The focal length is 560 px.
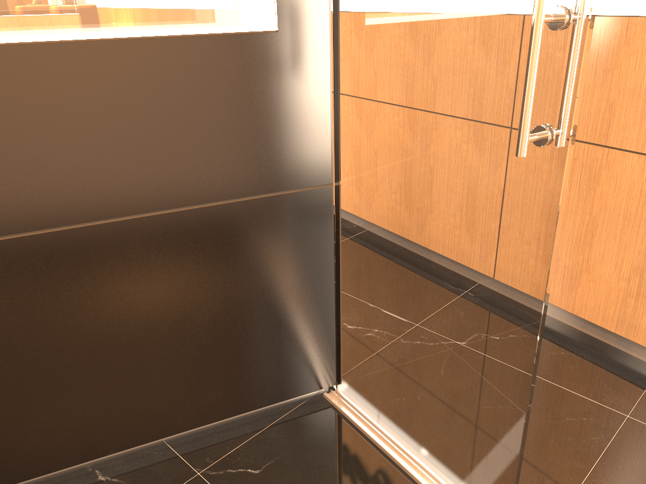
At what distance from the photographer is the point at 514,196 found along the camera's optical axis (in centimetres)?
135

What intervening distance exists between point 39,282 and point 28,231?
16 cm

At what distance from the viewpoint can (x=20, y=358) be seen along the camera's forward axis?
1.74 meters

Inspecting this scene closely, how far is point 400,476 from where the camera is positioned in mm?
1959

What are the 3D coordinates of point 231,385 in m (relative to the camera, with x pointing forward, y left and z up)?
(2.12, 0.34, -0.54)

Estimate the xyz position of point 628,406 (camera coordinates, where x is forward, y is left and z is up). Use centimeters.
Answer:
(226, -123, -67)

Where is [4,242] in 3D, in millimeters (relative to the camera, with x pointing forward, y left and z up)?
(1603, 912, -3)

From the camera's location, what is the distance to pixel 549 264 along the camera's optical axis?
131 cm

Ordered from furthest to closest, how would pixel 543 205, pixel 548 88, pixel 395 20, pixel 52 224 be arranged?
pixel 52 224
pixel 395 20
pixel 543 205
pixel 548 88

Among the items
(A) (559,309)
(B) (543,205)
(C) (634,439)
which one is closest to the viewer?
(B) (543,205)

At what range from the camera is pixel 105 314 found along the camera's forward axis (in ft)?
5.92

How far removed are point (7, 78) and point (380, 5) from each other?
1.01 m

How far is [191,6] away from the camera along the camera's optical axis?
1586mm

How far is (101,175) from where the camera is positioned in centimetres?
165

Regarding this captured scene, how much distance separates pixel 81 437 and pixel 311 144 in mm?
1284

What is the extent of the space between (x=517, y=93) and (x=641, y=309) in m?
1.62

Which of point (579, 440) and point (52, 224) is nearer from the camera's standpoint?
point (52, 224)

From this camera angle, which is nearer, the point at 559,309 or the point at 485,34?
the point at 485,34

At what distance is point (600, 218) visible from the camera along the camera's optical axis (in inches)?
97.5

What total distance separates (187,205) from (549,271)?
3.58 ft

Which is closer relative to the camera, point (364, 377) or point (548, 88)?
point (548, 88)

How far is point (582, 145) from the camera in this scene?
2463 millimetres

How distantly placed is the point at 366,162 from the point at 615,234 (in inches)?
52.3
